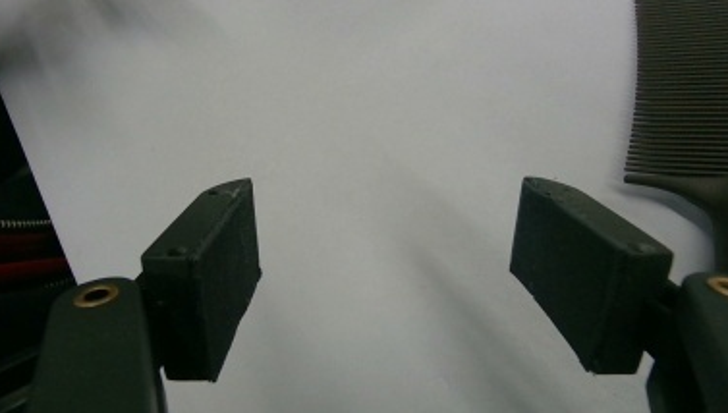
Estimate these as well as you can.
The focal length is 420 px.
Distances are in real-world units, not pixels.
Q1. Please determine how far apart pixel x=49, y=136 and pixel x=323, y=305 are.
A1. roughly 23.1 cm

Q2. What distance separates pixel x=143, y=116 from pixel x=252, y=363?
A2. roughly 17.1 cm

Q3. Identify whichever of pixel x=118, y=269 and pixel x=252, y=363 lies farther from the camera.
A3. pixel x=118, y=269

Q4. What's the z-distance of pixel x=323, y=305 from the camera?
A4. roughly 16.4 cm

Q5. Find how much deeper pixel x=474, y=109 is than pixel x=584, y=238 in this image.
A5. roughly 11.1 cm

